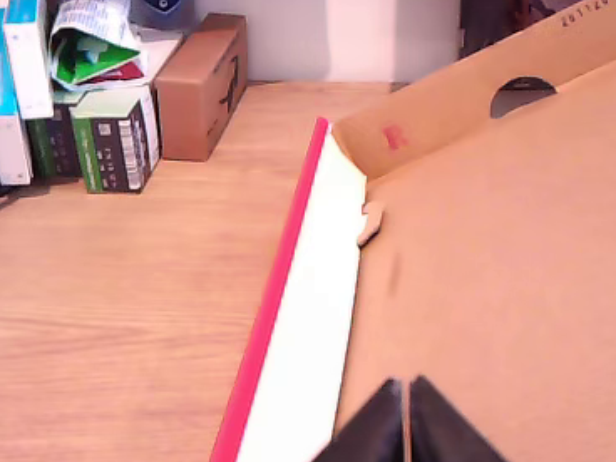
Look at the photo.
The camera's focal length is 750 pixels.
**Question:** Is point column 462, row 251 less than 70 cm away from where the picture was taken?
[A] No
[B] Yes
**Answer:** B

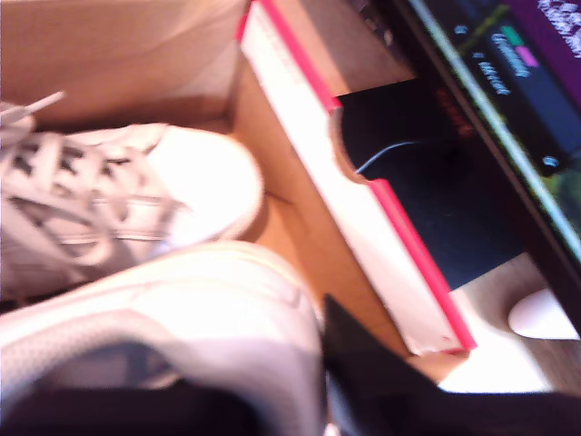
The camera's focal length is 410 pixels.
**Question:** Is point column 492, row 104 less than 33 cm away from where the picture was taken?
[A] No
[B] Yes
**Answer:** B

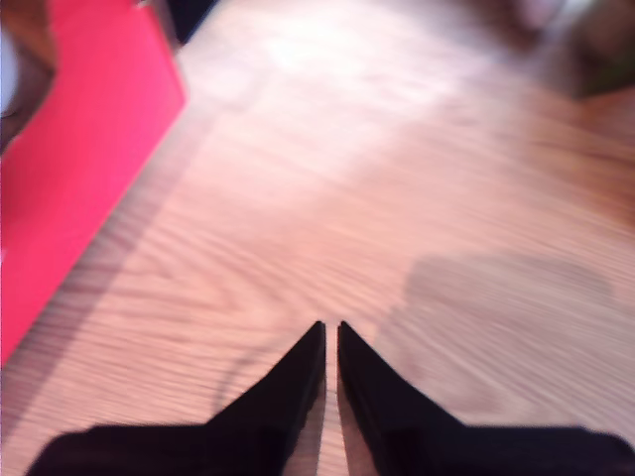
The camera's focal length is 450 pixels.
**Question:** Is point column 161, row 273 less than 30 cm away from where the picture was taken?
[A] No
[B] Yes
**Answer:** B

